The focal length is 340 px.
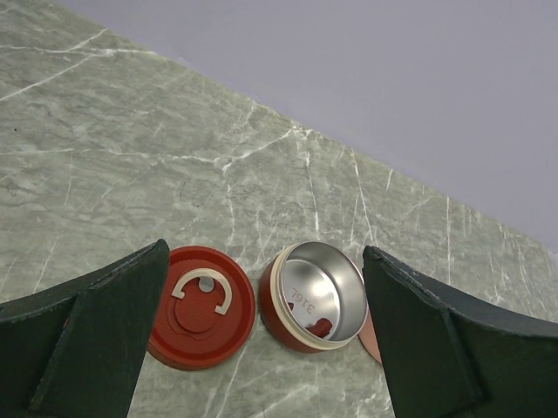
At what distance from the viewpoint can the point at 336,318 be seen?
15.43 inches

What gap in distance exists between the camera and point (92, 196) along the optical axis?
0.341 m

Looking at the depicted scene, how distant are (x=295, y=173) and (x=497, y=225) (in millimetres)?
510

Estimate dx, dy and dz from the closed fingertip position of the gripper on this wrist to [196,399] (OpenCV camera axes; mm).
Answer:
(-65, 148, 148)

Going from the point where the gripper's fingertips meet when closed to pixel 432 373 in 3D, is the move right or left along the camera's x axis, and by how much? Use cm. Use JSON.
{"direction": "right", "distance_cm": 4.4}

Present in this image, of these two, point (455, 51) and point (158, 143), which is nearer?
point (158, 143)

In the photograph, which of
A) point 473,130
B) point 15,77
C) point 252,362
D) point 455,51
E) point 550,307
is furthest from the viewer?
point 550,307

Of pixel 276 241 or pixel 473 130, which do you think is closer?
pixel 276 241

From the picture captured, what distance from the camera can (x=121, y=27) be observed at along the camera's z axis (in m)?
0.466

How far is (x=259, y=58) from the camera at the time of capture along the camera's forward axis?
494 millimetres

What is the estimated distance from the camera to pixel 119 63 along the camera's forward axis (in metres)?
0.444

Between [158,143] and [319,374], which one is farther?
[158,143]

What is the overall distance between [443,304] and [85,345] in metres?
0.092

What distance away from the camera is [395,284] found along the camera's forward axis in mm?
109

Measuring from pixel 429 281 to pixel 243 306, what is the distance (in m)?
0.271

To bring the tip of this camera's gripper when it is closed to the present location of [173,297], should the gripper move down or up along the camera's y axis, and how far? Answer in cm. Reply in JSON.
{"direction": "down", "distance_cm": 6.2}

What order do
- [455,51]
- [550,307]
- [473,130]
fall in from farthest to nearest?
[550,307]
[473,130]
[455,51]

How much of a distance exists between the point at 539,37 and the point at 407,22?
0.174m

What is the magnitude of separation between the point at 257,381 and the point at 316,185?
282 millimetres

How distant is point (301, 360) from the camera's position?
0.363 meters

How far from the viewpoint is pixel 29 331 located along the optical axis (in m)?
0.068

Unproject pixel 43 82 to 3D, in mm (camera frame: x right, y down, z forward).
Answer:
(-262, -144, 377)

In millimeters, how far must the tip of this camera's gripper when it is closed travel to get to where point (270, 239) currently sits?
274

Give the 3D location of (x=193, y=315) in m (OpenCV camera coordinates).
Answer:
(-0.078, 0.097, 0.315)

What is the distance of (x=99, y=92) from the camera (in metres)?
0.407

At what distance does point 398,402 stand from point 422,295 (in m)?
0.040

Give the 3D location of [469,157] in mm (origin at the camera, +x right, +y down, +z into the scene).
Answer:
(347, -98, 613)
